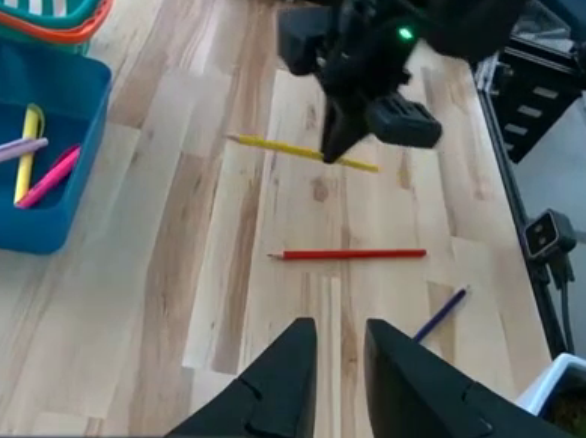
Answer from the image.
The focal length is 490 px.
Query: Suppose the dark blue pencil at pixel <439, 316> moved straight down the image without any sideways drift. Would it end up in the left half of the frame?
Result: no
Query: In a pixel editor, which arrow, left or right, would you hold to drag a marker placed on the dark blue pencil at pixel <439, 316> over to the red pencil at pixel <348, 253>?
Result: left
